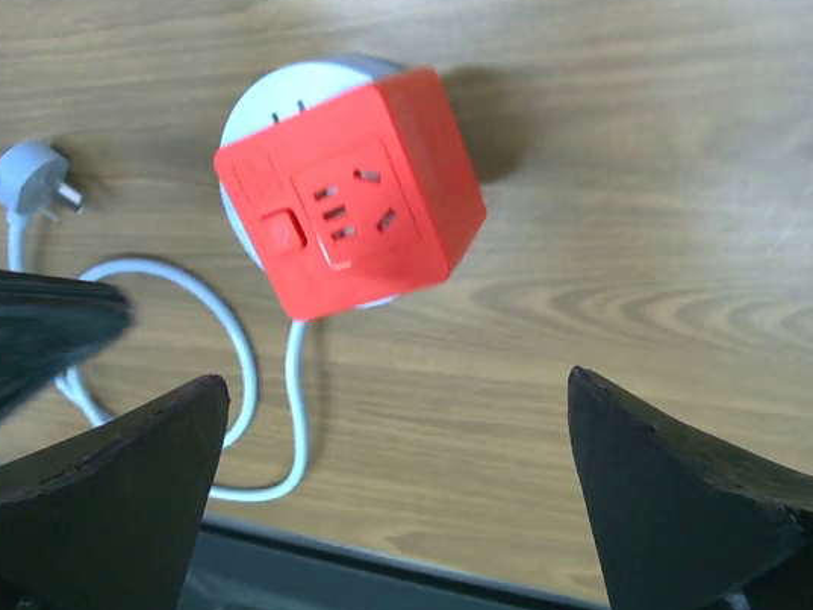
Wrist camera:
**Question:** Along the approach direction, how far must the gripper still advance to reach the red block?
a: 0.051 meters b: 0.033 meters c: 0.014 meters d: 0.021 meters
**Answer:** a

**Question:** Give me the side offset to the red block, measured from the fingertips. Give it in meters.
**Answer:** left: 0.011 meters

